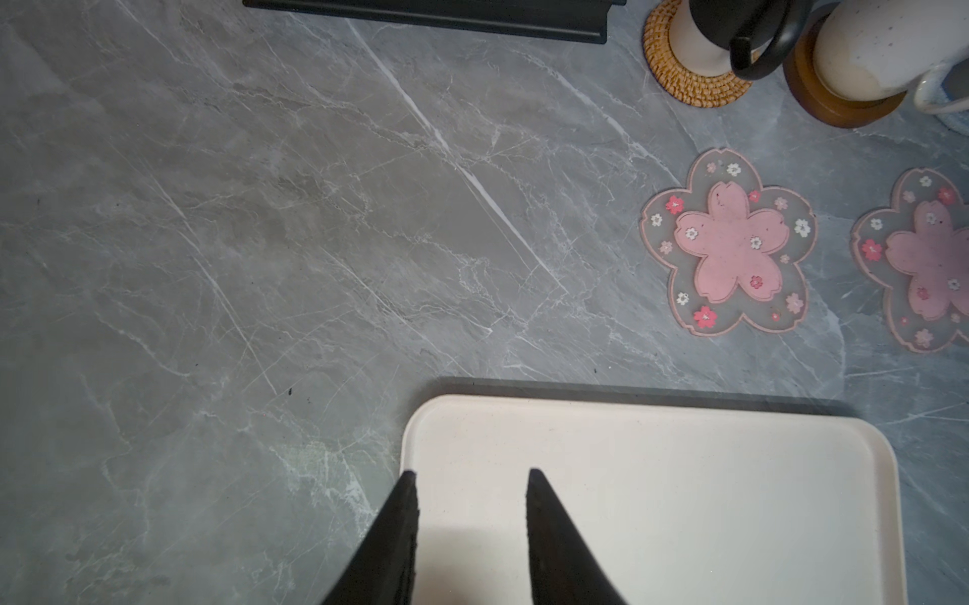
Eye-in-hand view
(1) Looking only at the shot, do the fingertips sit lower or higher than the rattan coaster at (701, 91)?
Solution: Lower.
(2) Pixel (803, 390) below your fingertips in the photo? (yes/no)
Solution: No.
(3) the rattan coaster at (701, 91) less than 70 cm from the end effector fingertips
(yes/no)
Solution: Yes.
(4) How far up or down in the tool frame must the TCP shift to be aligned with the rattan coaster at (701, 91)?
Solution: Up: 10.5 cm.
